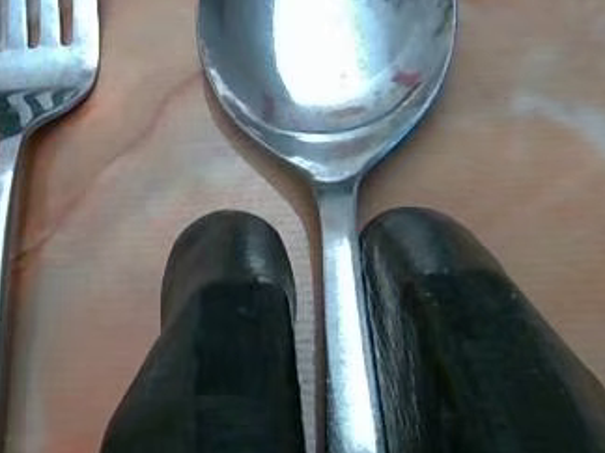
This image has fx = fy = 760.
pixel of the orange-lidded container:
Not in view.
camera range to the spoon seen at (327,23):
13.2 cm.
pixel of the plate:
Not in the image.
